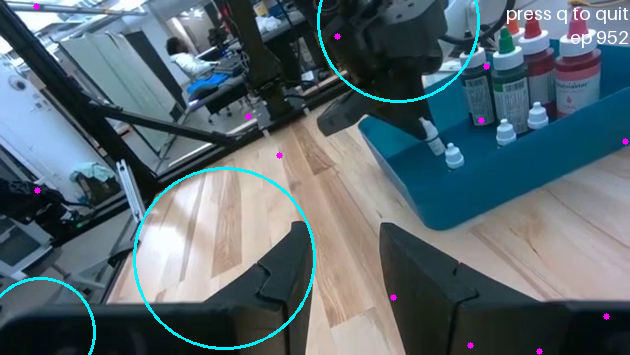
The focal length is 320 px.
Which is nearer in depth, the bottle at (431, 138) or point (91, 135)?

bottle at (431, 138)

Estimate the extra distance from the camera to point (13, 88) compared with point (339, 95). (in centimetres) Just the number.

263.0

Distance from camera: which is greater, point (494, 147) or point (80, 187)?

point (80, 187)

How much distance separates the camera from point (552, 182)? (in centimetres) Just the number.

30.0

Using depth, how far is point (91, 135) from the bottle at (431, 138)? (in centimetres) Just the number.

69.0

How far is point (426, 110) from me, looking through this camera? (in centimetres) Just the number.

35.1

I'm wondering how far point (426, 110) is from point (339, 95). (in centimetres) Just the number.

43.6

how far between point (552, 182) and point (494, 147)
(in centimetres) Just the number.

8.4

